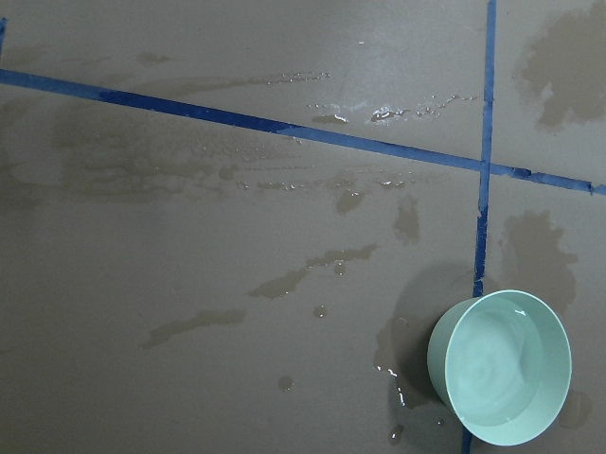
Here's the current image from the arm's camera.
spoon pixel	spoon not found
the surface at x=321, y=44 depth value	14 inches
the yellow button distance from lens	not in frame
